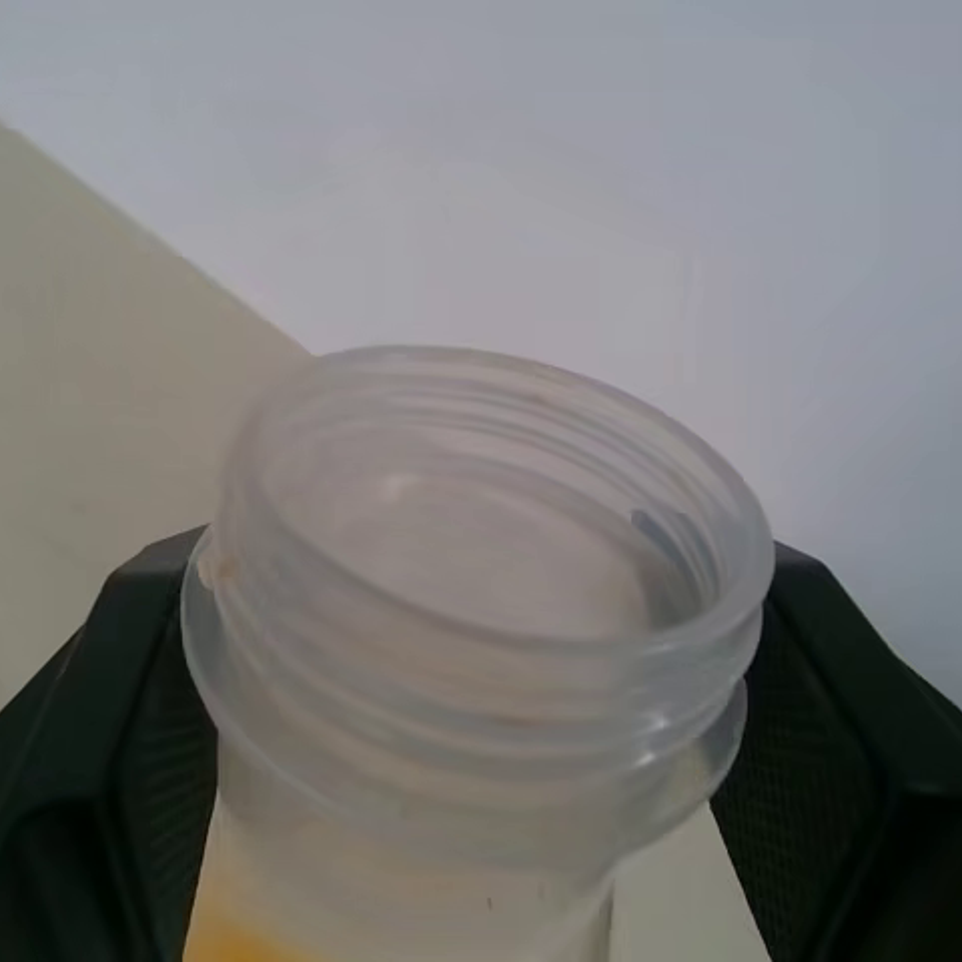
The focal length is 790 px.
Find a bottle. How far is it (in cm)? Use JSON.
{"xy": [520, 510], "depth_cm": 8.2}
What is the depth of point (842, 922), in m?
0.064
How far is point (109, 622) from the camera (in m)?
0.067
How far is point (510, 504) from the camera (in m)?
0.082
